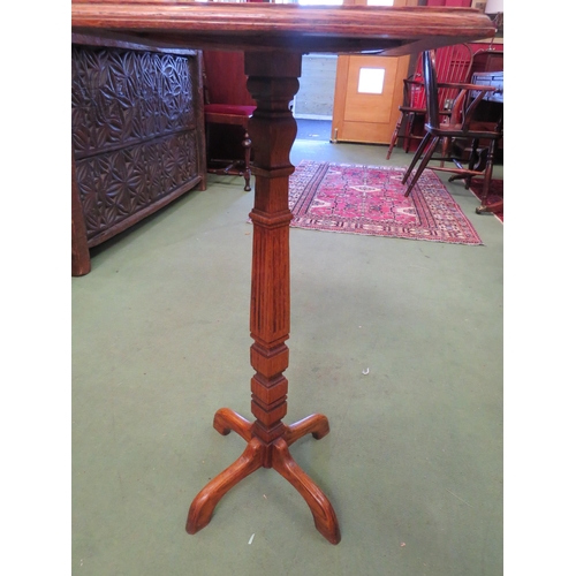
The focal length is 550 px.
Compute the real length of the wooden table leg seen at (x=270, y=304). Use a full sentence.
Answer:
The estimated length of the wooden table leg seen at (x=270, y=304) is 73.3 centimetres.
